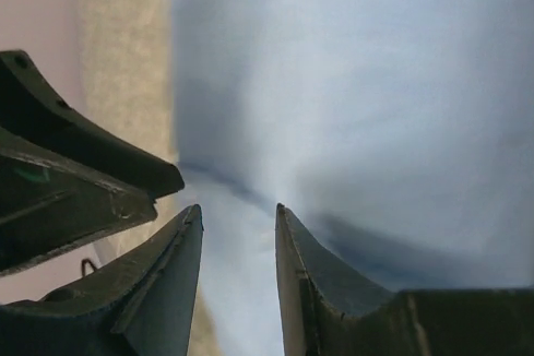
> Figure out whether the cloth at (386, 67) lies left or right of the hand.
right
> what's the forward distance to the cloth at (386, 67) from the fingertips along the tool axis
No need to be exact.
0.06 metres
